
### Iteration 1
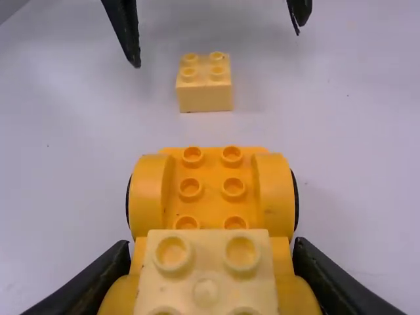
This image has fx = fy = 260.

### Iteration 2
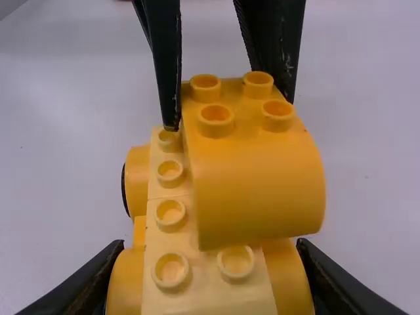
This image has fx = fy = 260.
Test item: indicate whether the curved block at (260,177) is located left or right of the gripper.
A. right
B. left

A.


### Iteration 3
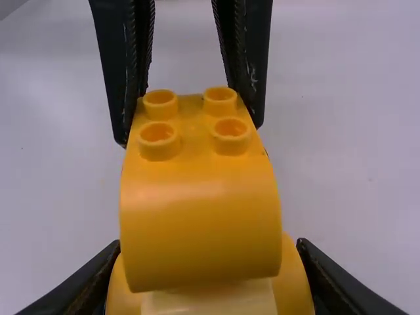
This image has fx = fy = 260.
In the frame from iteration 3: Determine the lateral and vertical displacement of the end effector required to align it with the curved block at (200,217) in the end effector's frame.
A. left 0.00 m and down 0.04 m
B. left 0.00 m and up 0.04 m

B.


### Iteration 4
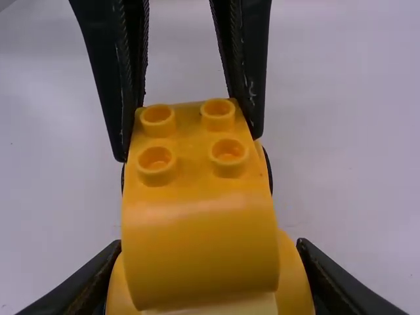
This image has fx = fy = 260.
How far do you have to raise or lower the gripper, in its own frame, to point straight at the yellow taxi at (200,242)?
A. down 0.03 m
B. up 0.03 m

B.


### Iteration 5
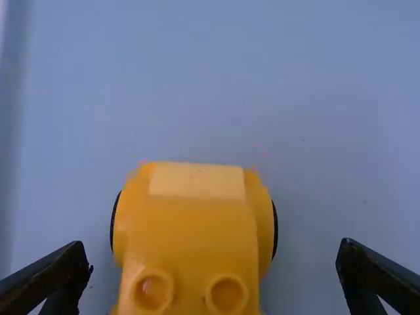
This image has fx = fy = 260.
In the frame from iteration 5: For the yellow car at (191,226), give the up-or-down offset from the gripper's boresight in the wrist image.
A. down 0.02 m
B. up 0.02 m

B.

